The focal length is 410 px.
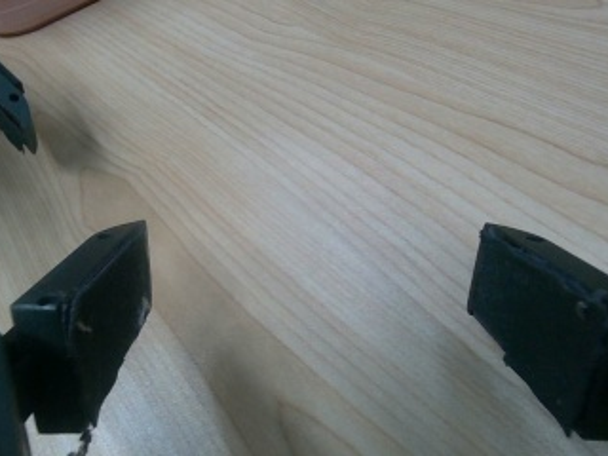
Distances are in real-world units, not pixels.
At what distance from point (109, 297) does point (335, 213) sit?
85 mm

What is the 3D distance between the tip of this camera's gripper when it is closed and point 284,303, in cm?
1.9

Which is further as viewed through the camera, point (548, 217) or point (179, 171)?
point (179, 171)

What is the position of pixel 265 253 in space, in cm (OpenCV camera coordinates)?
(-1.3, 0.8, 13.5)

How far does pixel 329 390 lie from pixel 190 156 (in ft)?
0.35

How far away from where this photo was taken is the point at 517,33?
0.19 m

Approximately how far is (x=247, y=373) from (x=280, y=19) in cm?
18.7

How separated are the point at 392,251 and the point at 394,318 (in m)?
0.02

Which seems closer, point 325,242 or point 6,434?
point 6,434

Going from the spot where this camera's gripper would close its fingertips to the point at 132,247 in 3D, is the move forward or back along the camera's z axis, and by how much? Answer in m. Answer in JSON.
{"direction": "back", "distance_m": 0.030}

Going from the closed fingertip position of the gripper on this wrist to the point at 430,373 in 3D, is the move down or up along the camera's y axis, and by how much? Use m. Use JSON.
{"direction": "down", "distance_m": 0.029}

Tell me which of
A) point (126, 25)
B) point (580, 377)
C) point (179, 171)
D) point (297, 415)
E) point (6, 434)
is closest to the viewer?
point (6, 434)

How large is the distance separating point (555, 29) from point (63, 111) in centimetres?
23.0

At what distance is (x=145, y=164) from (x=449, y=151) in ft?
0.39

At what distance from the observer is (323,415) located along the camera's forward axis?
4.16 inches

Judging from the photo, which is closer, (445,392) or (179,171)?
(445,392)

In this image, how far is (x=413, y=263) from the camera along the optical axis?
5.08 inches

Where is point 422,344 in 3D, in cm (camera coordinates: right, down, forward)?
(3.2, 3.2, 11.4)

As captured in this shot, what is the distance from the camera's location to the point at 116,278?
7.6 cm

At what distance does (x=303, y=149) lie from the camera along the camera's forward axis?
0.532ft

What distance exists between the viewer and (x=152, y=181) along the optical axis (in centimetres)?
15.9

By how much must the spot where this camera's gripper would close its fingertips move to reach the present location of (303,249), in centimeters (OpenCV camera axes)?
(0.0, -0.1, 2.2)

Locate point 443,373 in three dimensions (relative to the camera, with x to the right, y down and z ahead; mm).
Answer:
(36, 38, 110)

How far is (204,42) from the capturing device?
21.7 cm

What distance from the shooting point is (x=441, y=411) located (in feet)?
0.34

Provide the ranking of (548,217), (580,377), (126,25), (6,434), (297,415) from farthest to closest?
(126,25)
(548,217)
(297,415)
(580,377)
(6,434)

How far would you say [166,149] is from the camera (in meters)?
0.17
